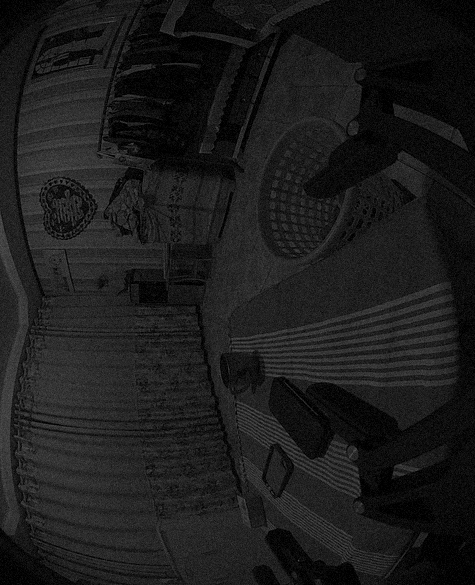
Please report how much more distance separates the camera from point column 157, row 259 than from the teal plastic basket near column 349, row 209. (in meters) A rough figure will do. about 2.6 m
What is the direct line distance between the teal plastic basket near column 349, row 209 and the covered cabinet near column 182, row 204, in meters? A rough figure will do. about 2.0 m
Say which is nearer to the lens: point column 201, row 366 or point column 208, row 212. point column 208, row 212
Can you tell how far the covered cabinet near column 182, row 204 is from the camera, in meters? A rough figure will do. about 2.0 m
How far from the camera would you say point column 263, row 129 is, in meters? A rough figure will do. about 1.4 m
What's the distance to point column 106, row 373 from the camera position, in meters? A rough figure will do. about 2.2 m
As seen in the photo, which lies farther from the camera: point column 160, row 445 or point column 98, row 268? point column 98, row 268
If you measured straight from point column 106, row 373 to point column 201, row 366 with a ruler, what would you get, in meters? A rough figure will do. about 1.2 m
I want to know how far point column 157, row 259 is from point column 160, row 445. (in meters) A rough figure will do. about 2.3 m
